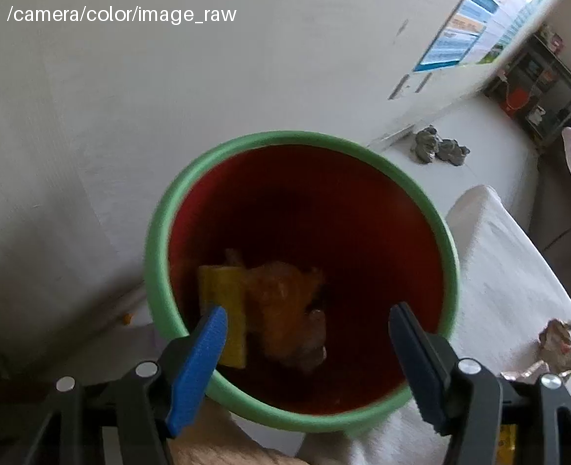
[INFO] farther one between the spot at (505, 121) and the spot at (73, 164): The spot at (505, 121).
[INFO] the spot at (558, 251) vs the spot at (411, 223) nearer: The spot at (411, 223).
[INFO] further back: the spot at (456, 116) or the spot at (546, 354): The spot at (456, 116).
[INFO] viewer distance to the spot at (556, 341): 23.5 centimetres.
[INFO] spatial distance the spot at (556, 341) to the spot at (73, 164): 55.6 centimetres.
